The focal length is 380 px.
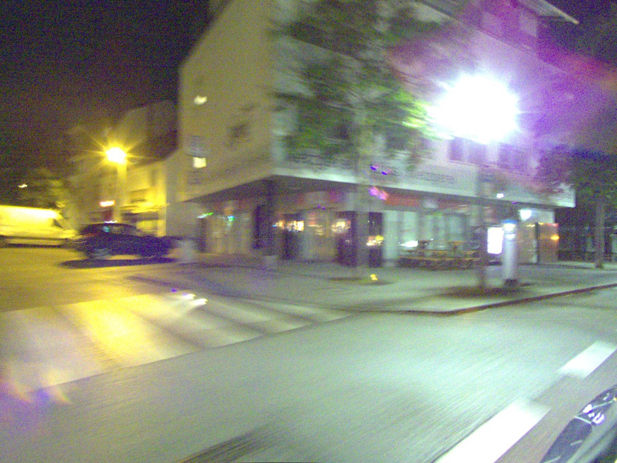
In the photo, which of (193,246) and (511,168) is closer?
(511,168)

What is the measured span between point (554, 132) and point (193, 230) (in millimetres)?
23214

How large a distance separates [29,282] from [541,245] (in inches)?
989

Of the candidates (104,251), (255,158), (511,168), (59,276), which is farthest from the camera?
(511,168)

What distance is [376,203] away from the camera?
53.3 ft

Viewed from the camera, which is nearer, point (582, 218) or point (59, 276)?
point (59, 276)

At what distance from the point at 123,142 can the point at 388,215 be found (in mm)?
28766

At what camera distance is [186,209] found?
26924 millimetres

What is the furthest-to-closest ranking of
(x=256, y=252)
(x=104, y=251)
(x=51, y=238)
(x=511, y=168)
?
1. (x=51, y=238)
2. (x=511, y=168)
3. (x=256, y=252)
4. (x=104, y=251)

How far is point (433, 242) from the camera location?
18.9m

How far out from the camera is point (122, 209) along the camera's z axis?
1180 inches

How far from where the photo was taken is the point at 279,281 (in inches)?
399

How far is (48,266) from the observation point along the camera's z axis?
1325 centimetres

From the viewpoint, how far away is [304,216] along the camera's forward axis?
17.5 meters

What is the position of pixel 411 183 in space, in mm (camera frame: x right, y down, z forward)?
(4181, -1885, 16002)

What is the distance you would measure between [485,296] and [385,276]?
148 inches

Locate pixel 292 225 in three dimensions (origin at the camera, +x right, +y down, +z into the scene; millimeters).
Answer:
(-714, -260, 17109)

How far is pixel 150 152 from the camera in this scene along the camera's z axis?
2902 cm

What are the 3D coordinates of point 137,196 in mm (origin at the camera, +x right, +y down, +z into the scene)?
(-13016, -2528, 28187)

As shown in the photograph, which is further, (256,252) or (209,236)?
(209,236)

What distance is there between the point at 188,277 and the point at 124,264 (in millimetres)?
5671

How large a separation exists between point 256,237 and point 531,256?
52.1 feet

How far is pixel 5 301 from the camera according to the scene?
7.02m
